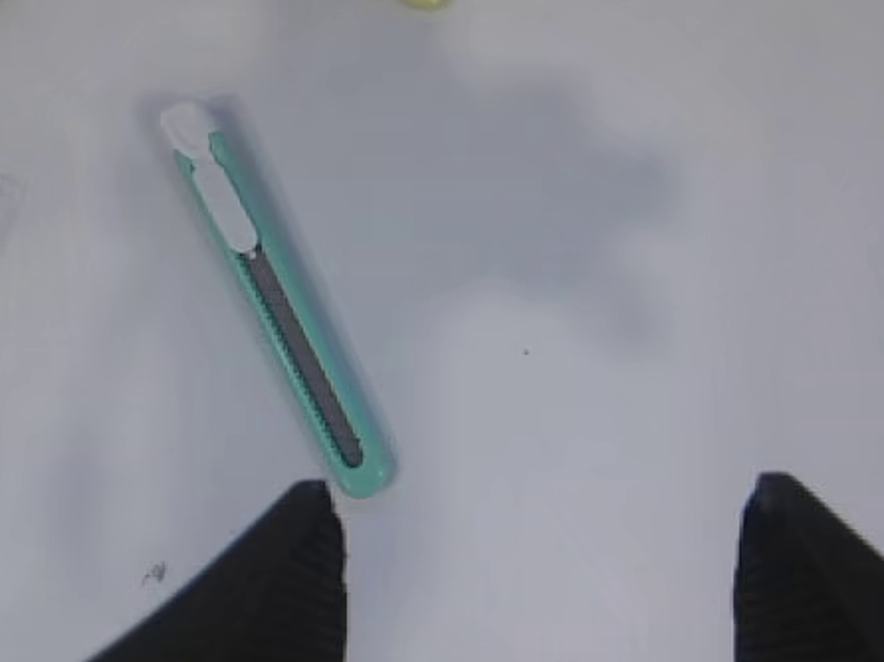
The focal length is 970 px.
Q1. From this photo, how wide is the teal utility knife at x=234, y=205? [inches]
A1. Looks like 0.6 inches.

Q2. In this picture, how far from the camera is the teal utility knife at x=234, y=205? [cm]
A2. 28.7 centimeters, roughly.

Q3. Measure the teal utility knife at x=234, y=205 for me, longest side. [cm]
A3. Around 12.8 centimeters, longest side.

